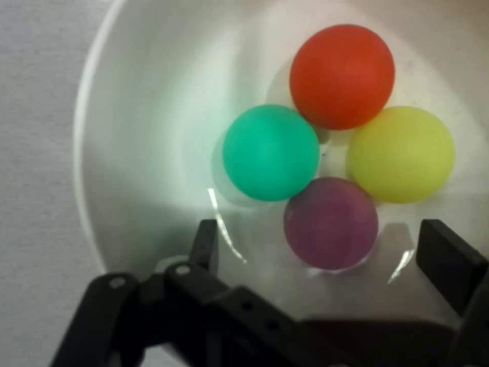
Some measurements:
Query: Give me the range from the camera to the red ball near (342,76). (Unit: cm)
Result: It's 13.4 cm away.
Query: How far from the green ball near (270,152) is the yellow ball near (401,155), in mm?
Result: Somewhere around 51 mm.
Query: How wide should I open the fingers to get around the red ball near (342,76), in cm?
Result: 3.9 cm
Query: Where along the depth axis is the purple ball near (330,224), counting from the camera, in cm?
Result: Depth: 15.4 cm.
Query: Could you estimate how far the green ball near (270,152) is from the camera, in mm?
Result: The green ball near (270,152) sits about 141 mm away.
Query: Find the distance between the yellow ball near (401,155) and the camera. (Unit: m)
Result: 0.144 m.
